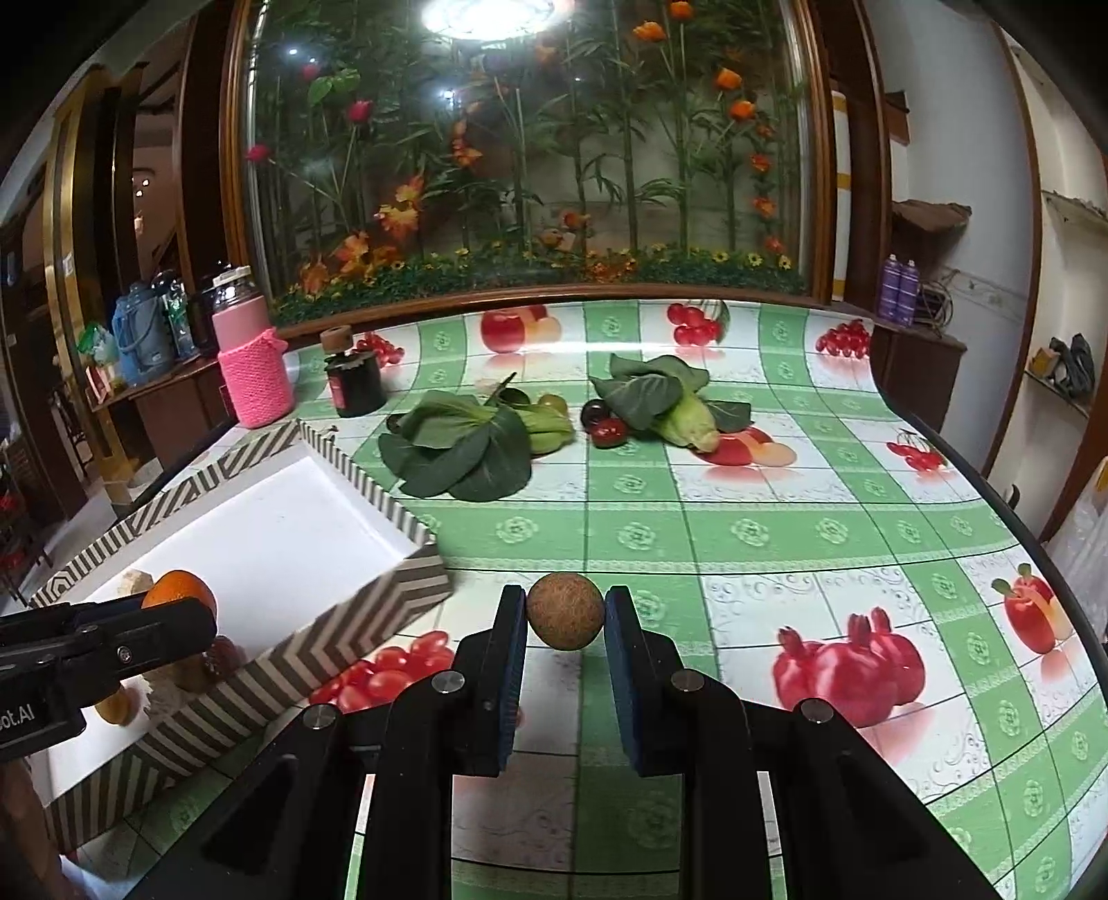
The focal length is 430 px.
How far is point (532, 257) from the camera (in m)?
1.076
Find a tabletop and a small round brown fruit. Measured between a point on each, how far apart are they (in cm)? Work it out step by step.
Tabletop: at (762, 541), depth ~ 22.6 cm
Small round brown fruit: at (565, 611), depth ~ 11.3 cm
Gap in the image plane ~ 11.6 cm
Depth gap = 22.6 - 11.3 = 11.3 cm
Straight-line distance = sqrt(gap in the image plane**2 + depth gap**2) = sqrt(11.6**2 + 11.3**2) = 16.2 cm
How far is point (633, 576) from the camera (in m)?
0.211
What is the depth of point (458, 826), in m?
0.113
